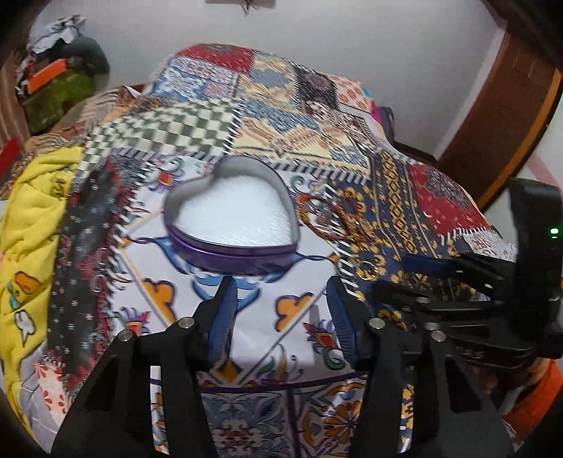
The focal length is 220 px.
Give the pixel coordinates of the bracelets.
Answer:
[334,218]

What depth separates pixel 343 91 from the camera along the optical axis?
24.24 inches

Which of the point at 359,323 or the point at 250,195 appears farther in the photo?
the point at 250,195

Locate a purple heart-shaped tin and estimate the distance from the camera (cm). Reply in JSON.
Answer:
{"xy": [229, 218], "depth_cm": 15.5}

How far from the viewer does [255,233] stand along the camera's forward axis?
0.150m

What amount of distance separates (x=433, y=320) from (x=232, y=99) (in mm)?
359

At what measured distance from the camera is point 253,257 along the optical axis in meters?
0.137

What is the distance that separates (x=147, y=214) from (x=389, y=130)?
1.635 meters

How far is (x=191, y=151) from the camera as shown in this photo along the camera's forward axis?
0.684 ft

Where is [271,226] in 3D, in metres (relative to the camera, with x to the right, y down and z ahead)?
(-0.008, -0.001, 0.155)

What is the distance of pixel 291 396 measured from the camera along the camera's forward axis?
0.099 metres

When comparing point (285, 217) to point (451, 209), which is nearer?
point (285, 217)

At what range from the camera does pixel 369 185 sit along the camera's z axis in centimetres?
25.1

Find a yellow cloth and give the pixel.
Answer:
[32, 218]

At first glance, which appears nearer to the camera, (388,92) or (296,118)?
(296,118)

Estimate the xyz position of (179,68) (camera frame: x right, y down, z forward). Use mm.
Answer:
(-272, -418, 406)

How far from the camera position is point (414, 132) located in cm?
160.1

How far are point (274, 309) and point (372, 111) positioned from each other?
2.587 ft

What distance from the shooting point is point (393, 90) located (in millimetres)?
1272

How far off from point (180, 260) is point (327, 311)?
0.115 meters
